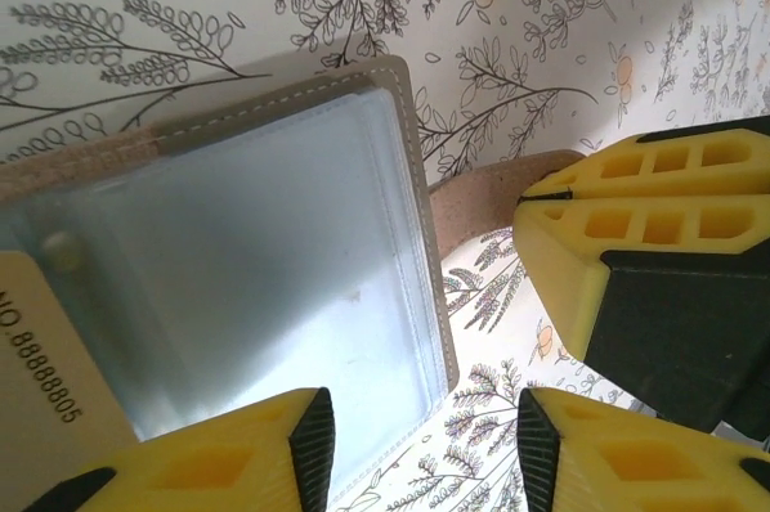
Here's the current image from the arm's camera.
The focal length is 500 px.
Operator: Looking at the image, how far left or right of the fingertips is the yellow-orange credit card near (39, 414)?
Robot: 6.2 cm left.
